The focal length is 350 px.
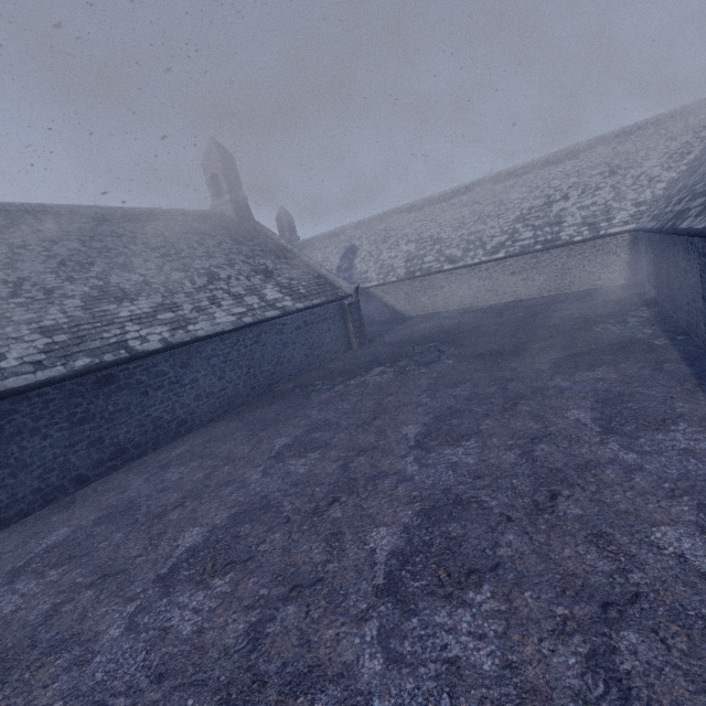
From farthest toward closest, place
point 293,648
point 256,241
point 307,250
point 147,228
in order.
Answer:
point 307,250 > point 256,241 > point 147,228 > point 293,648

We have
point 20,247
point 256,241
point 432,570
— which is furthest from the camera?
point 256,241

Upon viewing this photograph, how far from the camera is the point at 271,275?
1706cm

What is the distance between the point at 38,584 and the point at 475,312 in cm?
2126

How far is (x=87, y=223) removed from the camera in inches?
561

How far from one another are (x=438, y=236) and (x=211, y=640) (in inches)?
1074

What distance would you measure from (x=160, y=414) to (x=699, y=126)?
30560 mm

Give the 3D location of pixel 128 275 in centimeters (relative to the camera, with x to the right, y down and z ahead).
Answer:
(-802, -278, 1261)

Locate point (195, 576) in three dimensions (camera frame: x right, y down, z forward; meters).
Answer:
(-2.21, 3.15, 4.97)

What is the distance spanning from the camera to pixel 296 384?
14.4 meters

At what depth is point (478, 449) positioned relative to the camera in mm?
6516

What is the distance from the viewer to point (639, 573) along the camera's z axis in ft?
11.7

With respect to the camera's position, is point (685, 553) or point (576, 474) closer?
point (685, 553)

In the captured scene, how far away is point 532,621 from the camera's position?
3.36 meters

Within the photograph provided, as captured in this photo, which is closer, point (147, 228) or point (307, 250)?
point (147, 228)

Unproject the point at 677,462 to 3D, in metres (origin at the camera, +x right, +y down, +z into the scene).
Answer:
(4.59, 1.55, 4.99)

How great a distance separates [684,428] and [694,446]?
22.9 inches

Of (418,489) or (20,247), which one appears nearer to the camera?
(418,489)

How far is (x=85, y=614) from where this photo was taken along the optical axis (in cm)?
474

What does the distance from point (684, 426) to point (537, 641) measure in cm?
478

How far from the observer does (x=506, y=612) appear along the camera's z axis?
3.49m

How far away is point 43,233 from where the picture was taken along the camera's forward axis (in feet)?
41.4

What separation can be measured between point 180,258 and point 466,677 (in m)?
15.9
